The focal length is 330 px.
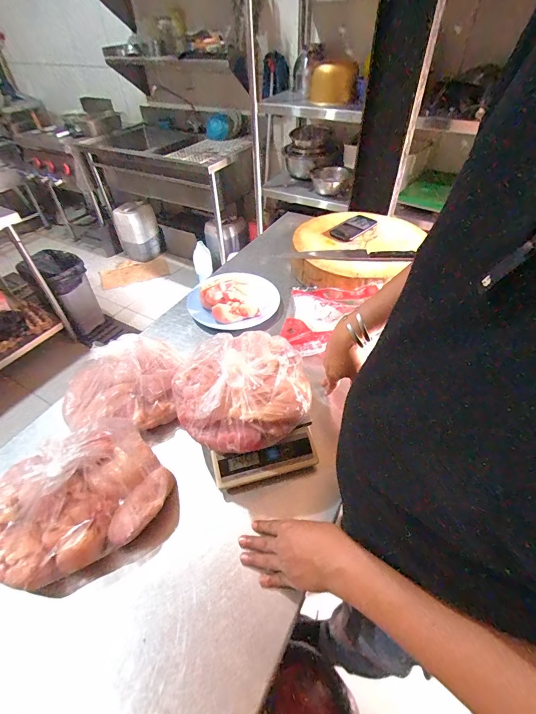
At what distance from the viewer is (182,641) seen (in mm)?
418

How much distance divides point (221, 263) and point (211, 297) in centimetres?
147.5

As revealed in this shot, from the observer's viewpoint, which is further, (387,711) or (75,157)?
(75,157)

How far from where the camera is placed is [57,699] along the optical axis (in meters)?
0.388

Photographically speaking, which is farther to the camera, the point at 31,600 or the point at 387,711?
the point at 387,711

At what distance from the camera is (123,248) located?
249.6 centimetres

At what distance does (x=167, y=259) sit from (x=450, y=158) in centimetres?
194.3

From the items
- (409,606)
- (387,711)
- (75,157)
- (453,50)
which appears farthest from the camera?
(75,157)

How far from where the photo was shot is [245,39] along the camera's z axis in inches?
57.36

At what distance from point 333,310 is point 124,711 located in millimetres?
719

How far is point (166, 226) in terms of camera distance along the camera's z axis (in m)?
2.571

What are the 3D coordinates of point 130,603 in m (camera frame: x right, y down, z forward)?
(-0.184, 0.329, 0.445)

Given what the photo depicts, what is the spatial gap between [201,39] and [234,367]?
6.932ft

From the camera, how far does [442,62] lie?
3.963 feet

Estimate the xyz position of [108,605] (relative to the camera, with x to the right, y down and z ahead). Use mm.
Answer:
(-212, 331, 444)

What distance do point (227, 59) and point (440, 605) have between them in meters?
2.343

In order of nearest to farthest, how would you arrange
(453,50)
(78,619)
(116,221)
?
(78,619)
(453,50)
(116,221)

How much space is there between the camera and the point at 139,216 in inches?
92.97

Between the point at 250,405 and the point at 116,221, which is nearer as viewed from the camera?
the point at 250,405

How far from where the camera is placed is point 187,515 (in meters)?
0.533

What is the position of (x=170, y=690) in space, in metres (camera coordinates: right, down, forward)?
(-0.113, 0.388, 0.388)

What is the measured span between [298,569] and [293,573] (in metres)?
0.014

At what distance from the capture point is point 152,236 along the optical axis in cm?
253.9
